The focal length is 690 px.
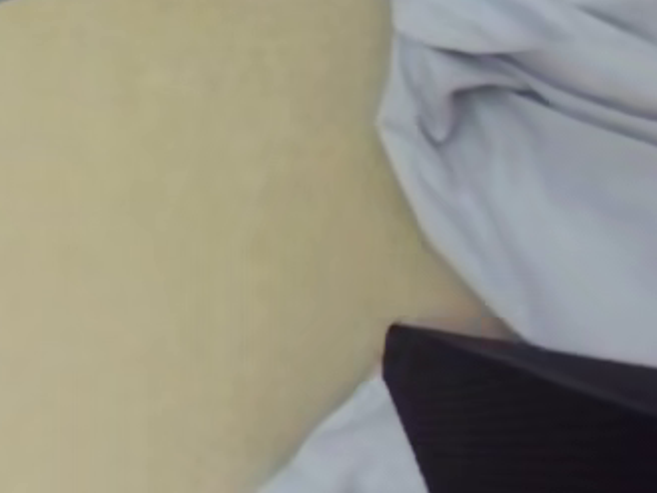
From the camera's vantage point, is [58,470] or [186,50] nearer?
[58,470]

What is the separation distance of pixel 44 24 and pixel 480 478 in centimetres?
33.4

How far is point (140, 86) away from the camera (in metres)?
0.318

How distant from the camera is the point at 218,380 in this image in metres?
0.282

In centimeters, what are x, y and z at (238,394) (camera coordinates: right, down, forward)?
(-3.6, 6.1, 28.0)

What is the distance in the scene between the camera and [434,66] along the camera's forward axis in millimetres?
282

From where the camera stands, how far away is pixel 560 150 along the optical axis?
288 millimetres

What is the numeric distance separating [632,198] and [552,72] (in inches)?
2.75

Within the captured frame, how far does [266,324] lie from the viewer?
0.941 feet

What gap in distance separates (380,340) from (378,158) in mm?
79

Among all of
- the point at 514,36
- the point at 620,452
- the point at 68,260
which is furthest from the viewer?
the point at 68,260

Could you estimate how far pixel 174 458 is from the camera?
27.4 centimetres

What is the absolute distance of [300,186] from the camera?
30.1cm

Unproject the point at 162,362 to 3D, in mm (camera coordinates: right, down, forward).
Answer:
(-69, 50, 285)

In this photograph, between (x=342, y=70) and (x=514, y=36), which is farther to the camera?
(x=342, y=70)

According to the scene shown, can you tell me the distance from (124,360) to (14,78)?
16.1 cm

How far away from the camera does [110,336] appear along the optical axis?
11.35 inches

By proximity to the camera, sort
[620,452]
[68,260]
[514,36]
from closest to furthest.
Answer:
[620,452], [514,36], [68,260]

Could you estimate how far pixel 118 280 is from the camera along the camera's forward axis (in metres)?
0.294

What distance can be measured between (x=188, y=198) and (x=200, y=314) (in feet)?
0.174

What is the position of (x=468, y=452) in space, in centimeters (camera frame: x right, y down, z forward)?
(2.0, 2.8, 9.0)

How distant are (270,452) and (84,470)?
0.265ft

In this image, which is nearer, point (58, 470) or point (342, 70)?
point (58, 470)
